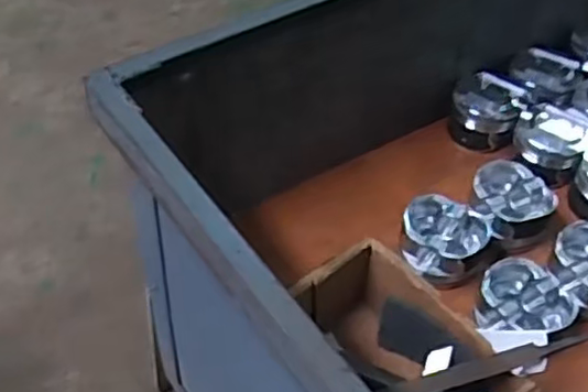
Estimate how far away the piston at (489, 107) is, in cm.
82.9
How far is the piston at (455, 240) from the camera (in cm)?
72.5
